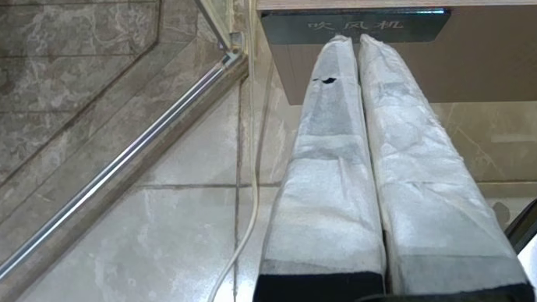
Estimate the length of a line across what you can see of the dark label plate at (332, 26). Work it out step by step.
Real size ~ 9.7 cm
Endpoints: (264, 28), (444, 24)
Size in pixels = sqrt((444 - 264)**2 + (28 - 24)**2) = 180 px
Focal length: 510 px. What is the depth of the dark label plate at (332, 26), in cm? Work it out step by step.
Distance from the camera = focal length * real size / size in pixels = 510 * 9.7 / 180 = 27.5 cm
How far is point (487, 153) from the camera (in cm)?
64.8
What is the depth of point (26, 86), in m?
0.65
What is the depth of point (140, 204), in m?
0.63
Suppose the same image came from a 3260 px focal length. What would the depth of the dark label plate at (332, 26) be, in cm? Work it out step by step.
Distance from the camera = focal length * real size / size in pixels = 3260 * 9.7 / 180 = 175.7 cm
